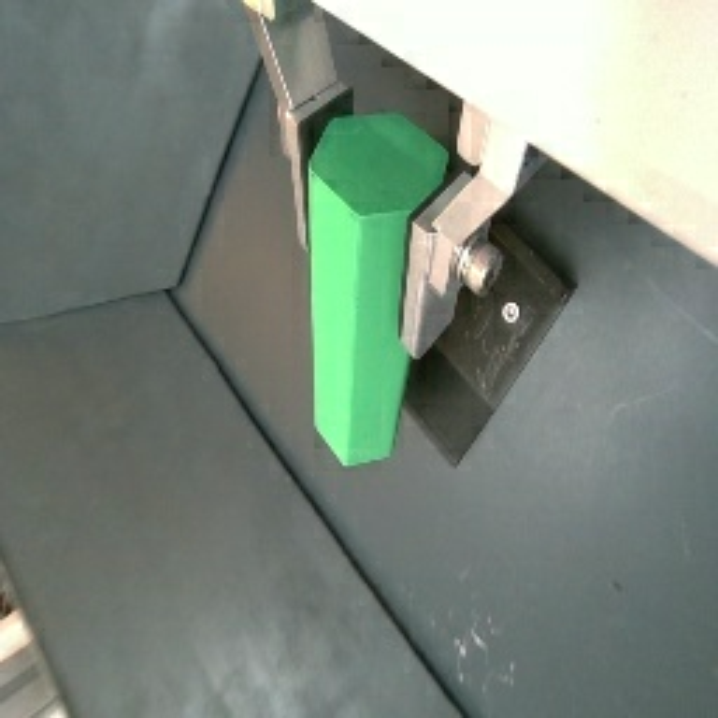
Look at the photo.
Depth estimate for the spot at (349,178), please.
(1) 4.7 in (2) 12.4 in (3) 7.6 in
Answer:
1
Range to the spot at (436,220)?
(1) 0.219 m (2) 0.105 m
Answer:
2
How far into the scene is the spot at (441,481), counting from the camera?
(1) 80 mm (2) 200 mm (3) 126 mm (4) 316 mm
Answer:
4
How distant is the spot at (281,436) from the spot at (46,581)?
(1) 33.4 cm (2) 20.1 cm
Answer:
2
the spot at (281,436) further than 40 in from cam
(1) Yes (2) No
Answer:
2
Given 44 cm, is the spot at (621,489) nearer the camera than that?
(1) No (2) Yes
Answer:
2
